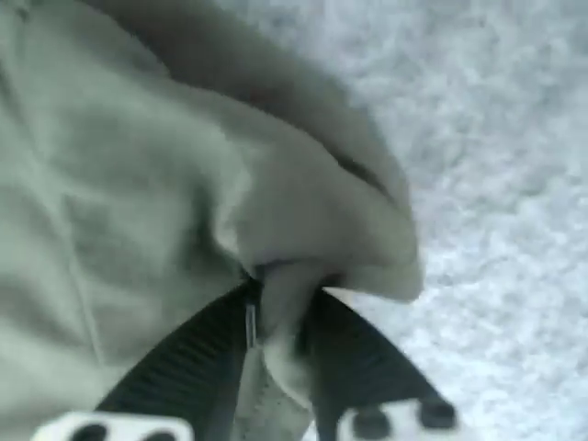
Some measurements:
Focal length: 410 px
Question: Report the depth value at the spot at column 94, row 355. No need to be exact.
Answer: 13 cm

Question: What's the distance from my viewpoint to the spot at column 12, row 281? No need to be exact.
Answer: 11 cm

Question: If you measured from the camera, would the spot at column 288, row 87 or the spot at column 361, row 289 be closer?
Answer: the spot at column 288, row 87

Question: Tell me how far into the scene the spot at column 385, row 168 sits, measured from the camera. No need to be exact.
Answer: 10 cm

